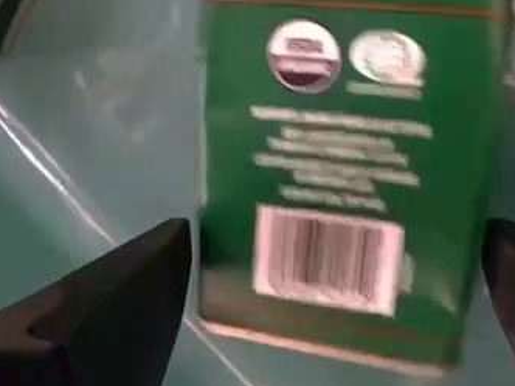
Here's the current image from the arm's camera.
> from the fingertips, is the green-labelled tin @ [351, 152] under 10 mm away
No.
